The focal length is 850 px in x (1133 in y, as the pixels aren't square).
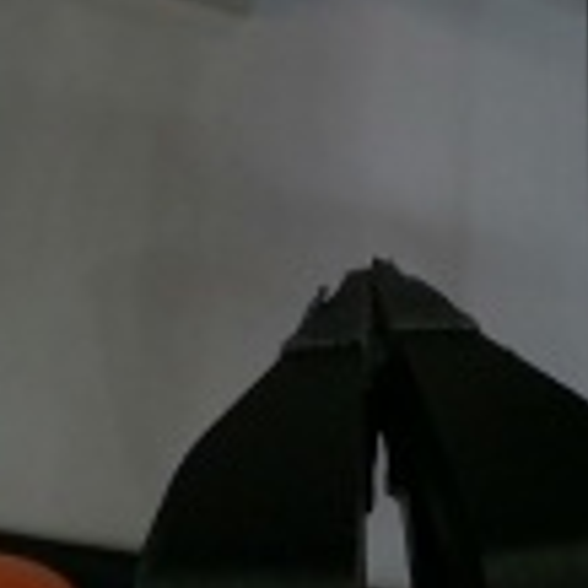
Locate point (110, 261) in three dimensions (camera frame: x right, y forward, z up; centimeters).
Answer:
(-5.9, 27.6, 0.8)

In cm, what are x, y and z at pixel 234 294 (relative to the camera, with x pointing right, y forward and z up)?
(-1.9, 27.7, 0.0)

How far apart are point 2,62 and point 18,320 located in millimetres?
71

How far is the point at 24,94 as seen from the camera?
28.8 cm

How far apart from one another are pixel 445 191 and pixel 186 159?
9.0 cm

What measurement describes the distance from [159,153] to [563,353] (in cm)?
14.5

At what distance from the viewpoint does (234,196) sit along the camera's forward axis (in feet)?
0.94

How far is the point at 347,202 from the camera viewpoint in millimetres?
289

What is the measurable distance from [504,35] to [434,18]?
27 mm

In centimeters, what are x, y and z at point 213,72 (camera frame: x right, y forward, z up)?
(-2.8, 29.6, 5.9)

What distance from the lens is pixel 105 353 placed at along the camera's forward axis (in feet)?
0.88

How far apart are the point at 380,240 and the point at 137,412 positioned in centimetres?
9.0

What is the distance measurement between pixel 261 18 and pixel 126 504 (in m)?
0.14

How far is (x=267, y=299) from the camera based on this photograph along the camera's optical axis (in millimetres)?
278

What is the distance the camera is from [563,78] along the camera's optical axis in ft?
1.01

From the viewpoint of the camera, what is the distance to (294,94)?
11.69 inches

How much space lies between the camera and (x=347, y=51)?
0.30 metres

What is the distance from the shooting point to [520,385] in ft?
0.33
